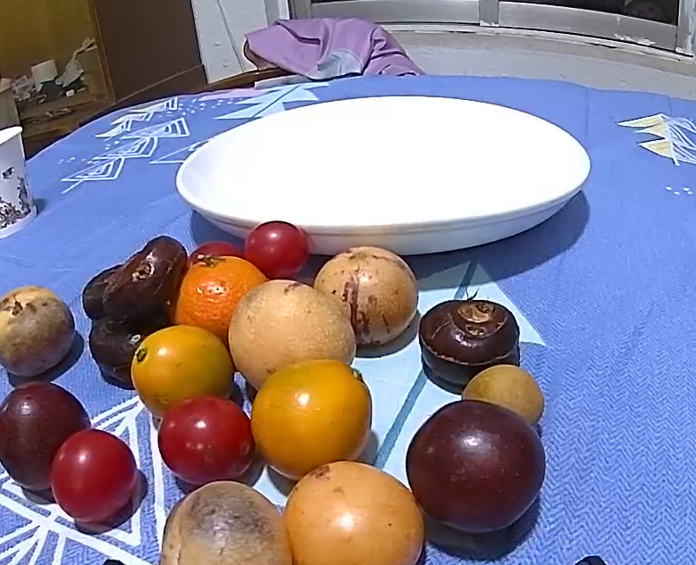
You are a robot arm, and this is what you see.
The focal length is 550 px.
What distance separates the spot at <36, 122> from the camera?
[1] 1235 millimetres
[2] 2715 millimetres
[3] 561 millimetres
[1]
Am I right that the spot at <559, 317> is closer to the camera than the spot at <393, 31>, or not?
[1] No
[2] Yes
[2]
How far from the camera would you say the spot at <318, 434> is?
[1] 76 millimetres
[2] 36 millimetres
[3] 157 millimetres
[3]
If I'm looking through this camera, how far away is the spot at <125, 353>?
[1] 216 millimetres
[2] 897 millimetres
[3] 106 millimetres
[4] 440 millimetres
[1]
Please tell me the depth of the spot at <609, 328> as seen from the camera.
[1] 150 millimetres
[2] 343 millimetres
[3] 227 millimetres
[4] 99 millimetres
[3]
